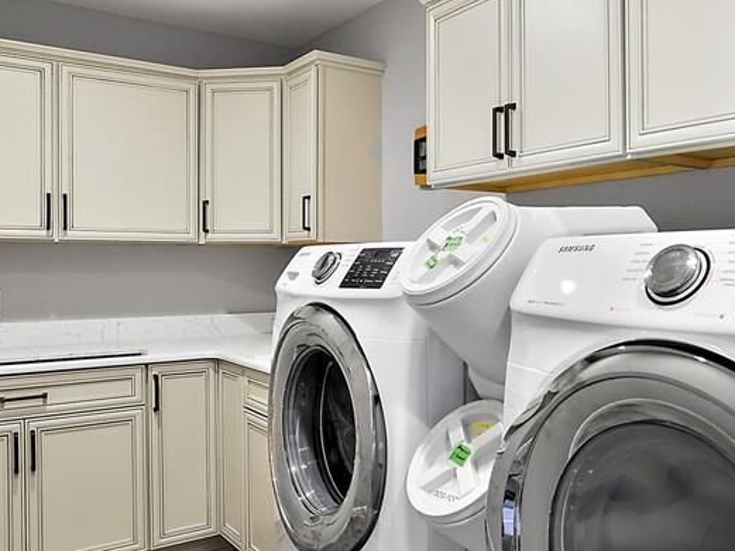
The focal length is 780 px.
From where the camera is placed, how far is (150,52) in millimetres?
4086

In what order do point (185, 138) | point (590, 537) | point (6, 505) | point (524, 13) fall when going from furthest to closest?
point (185, 138) → point (6, 505) → point (524, 13) → point (590, 537)

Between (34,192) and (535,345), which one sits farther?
(34,192)

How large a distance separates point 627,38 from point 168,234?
2.61 metres

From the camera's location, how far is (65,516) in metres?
3.32

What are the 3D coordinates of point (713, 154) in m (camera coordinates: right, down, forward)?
(0.86, -0.30, 1.82)

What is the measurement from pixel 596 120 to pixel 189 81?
248cm

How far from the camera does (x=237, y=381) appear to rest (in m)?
3.36

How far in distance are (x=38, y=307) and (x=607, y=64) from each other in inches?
116

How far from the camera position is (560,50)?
203cm

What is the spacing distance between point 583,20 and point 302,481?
1446mm

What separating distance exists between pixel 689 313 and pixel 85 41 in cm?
361

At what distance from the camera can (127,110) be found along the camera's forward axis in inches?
148

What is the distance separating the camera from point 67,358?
3.53 m

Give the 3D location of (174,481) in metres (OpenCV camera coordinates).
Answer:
(-0.80, 0.88, 3.52)

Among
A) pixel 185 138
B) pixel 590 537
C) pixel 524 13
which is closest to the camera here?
pixel 590 537

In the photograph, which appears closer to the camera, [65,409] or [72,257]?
[65,409]

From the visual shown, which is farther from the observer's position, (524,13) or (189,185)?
(189,185)

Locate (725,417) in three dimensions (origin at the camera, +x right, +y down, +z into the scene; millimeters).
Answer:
(438, 175, 896)

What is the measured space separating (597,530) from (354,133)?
8.84ft

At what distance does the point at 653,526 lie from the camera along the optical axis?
1070mm

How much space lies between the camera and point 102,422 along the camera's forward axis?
338cm

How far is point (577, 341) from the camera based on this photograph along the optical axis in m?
1.15
